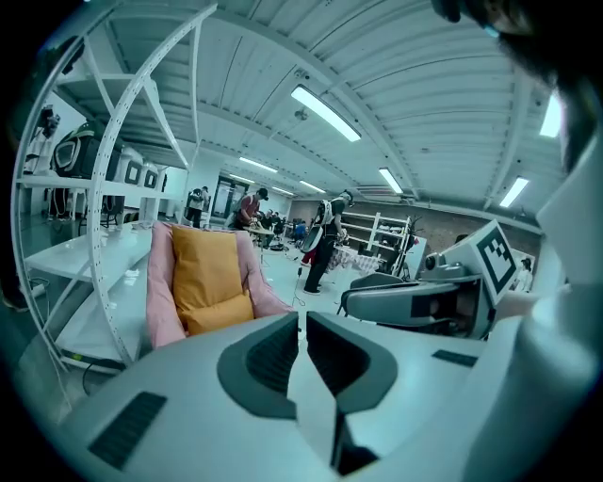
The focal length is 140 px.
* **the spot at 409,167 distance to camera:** 2.48m
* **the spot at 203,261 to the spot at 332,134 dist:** 3.04m
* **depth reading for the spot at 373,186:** 3.99m
